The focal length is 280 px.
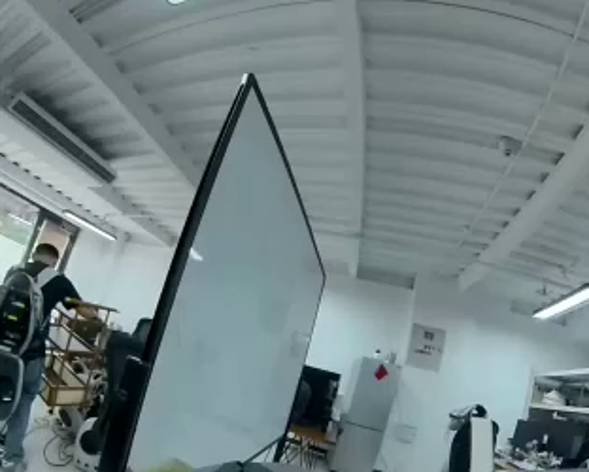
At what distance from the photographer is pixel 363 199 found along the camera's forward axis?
3034mm

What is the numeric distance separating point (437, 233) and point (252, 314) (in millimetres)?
3075

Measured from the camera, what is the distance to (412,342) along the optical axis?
3.863 m

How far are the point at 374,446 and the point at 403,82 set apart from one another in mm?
3805

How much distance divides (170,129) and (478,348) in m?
4.820

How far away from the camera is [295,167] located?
2.847m

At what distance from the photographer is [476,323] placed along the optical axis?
153.27 inches

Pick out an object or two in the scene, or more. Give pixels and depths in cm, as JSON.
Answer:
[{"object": "whiteboard", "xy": [238, 293], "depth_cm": 61.2}]

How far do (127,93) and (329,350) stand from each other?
153.12 inches

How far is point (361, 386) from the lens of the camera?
10.816ft

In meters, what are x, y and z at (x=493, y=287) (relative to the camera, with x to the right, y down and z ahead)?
(3.010, 0.625, 3.932)

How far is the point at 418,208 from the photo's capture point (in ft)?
9.595

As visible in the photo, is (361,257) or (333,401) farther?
(361,257)

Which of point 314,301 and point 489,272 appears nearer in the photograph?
point 314,301

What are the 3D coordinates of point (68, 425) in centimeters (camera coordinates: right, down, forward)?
(-181.8, 145.3, 151.0)

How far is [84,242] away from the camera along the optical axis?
14.690 ft

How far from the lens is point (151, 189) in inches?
149.97

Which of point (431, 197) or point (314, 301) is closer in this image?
point (314, 301)
